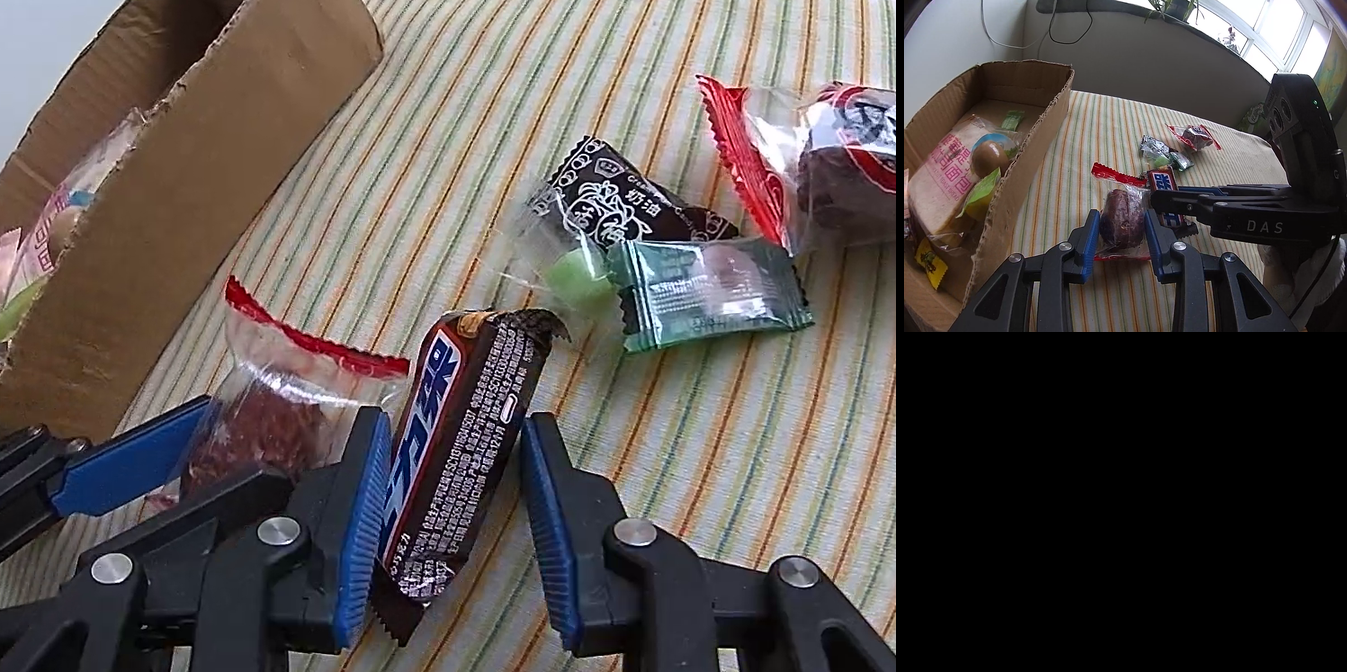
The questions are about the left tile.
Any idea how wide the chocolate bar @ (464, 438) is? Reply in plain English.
Probably around 23 mm.

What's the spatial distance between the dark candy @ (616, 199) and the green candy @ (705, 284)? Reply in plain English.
Looks like 31 mm.

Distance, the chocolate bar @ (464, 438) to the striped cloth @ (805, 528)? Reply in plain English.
Around 77 mm.

